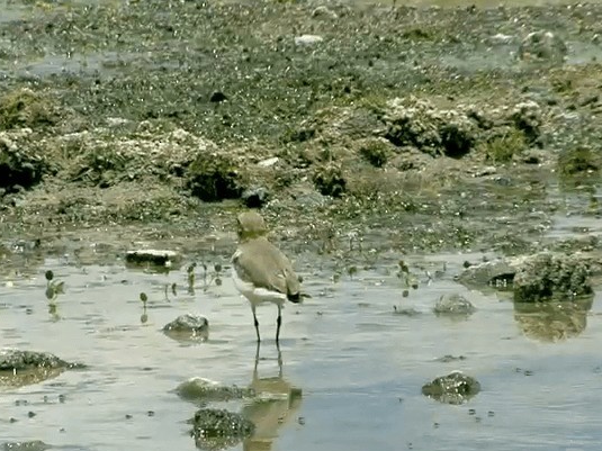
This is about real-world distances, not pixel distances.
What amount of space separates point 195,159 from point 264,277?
4.33m

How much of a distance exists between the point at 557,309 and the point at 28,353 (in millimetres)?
3284

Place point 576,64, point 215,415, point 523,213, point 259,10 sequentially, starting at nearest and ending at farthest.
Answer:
point 215,415 → point 523,213 → point 576,64 → point 259,10

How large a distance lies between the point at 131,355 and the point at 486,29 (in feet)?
37.7

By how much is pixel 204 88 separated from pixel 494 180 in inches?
167

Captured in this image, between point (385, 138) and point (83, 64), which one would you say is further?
point (83, 64)

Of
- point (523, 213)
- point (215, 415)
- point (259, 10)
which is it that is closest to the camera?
point (215, 415)

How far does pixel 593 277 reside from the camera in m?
13.8

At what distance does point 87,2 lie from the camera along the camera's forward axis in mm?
26246

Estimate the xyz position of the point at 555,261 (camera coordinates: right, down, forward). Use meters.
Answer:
(1.57, 0.22, 13.11)

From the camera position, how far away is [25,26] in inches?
963

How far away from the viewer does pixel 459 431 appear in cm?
1046

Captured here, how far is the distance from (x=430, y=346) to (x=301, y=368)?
2.68ft

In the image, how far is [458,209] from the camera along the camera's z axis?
1590cm

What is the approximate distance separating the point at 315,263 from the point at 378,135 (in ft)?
9.59

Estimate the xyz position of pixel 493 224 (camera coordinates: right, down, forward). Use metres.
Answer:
(1.40, -0.01, 15.46)

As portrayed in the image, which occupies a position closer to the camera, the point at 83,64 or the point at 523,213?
the point at 523,213

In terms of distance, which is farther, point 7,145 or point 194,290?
point 7,145

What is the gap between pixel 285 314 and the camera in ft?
43.4

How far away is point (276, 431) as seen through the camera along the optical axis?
34.9 feet

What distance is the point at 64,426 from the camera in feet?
35.4

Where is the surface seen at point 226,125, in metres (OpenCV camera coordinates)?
(-0.65, -0.87, 18.43)

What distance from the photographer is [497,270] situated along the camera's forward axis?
1372 cm
